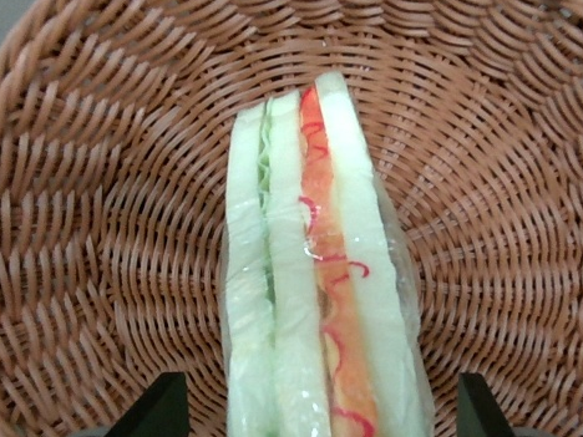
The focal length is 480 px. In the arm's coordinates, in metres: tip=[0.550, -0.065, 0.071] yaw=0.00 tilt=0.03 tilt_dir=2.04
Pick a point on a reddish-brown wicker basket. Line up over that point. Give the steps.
Reddish-brown wicker basket: at (548, 155)
Where the gripper would land: (326, 383)
Gap right in the image ≈ 0.094 m
Gap up in the image ≈ 0.077 m
Image right, in the arm's axes = (cos(yaw), sin(yaw)) = (cos(0.00), sin(0.00)) = (1.000, 0.000)
Image up, in the arm's axes = (-sin(yaw), cos(yaw)) = (0.000, 1.000)
Move = gap right × image right + gap up × image up = 0.094 × (1.000, 0.000) + 0.077 × (0.000, 1.000) = (0.094, 0.077) m
New position = tip + move = (0.550, -0.065) + (0.094, 0.077) = (0.644, 0.012) m
Length of the move = √(0.094² + 0.077²) = 0.122 m
Lined up before the move (within 0.02 m)? 0.122 ≥ 0.02, so no
